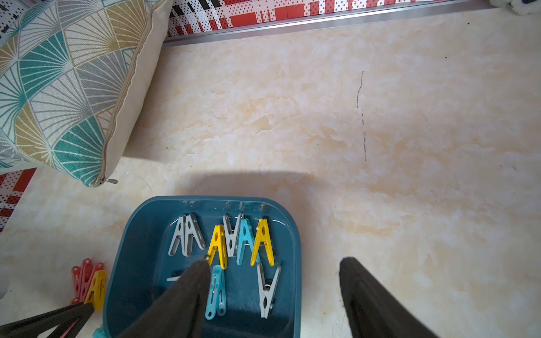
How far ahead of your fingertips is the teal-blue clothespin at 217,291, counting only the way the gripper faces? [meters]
0.093 m
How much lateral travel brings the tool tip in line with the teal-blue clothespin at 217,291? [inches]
Left by 2.9 in
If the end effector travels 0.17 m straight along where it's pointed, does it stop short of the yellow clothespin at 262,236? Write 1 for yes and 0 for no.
0
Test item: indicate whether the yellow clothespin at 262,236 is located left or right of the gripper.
Left
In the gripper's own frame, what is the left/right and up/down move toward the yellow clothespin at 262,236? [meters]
Left by 0.013 m and down by 0.103 m
